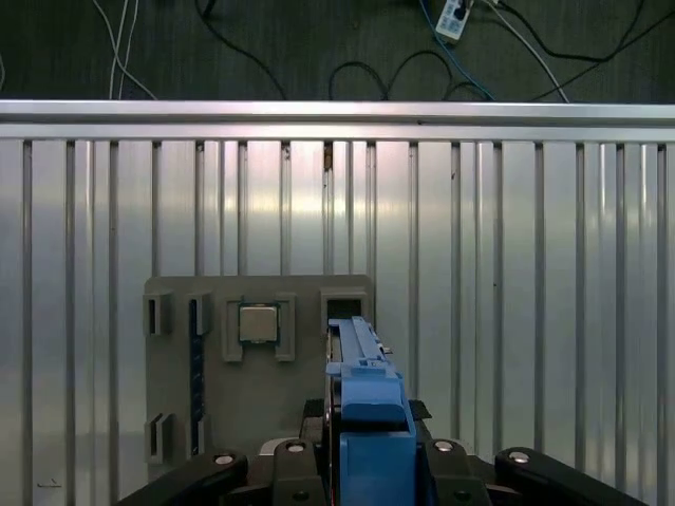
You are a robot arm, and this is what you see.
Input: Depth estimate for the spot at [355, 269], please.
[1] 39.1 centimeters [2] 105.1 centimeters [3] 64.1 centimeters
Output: 1
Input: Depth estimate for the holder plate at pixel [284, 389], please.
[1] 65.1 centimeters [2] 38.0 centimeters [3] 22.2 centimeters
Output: 2
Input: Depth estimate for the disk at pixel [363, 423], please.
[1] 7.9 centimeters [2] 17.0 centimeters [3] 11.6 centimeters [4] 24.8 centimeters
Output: 3
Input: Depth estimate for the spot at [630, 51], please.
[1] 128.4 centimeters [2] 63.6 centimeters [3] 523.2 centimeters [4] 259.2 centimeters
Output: 1
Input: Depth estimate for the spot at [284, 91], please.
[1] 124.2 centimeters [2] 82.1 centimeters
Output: 1
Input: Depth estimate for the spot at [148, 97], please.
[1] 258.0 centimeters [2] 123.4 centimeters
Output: 2
